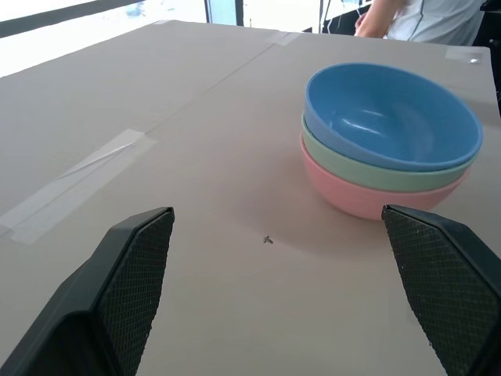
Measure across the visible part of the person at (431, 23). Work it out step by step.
True size ≈ 35.3 cm
Edges: (355, 23), (481, 23)
Apparent size = 481 − 355 = 126 px
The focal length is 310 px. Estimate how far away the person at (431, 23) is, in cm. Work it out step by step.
Distance from the camera = focal length × true size ÷ apparent size = 310 × 35.3 ÷ 126 = 86.8 cm
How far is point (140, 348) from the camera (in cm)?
7.4
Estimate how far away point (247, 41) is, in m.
0.670
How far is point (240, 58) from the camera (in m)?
0.597
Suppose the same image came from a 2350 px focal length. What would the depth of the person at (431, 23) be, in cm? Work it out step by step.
Distance from the camera = focal length × true size ÷ apparent size = 2350 × 35.3 ÷ 126 = 658.4 cm
